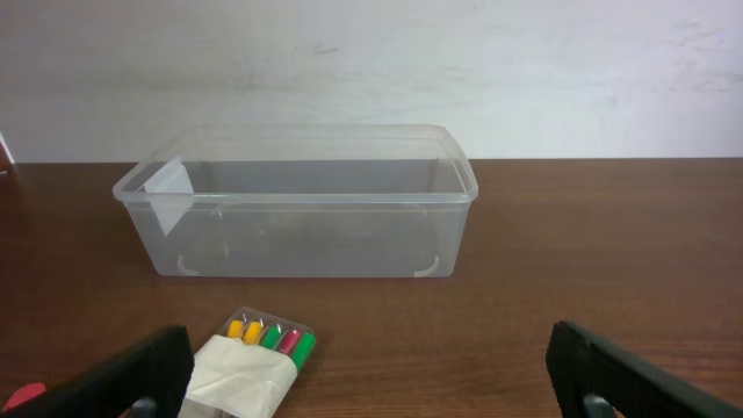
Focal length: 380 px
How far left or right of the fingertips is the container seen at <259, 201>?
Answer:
9.5 cm left
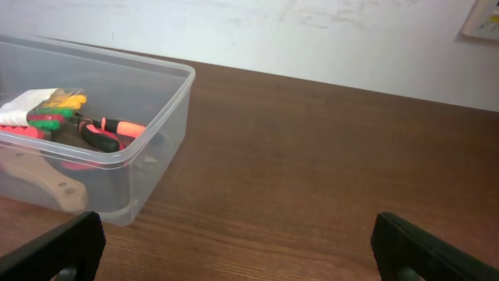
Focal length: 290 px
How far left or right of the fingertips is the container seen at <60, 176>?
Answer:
14.6 cm left
